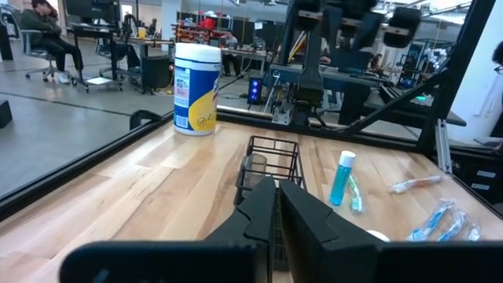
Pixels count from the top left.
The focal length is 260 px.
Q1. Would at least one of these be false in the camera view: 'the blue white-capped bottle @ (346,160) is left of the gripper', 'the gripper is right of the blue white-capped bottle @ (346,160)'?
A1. yes

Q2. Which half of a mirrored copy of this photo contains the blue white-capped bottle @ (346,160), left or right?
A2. left

